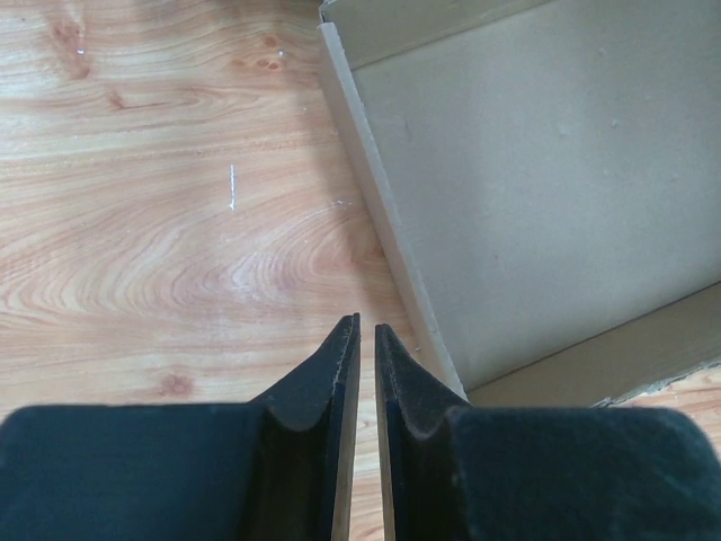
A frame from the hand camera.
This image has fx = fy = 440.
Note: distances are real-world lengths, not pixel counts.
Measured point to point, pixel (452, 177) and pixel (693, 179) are 14 cm apart.
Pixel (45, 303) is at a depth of 21 cm.
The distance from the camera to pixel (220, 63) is 21 cm.
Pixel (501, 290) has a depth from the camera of 24 cm.
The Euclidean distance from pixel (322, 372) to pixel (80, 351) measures 18 cm.
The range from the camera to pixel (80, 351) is 22 cm.
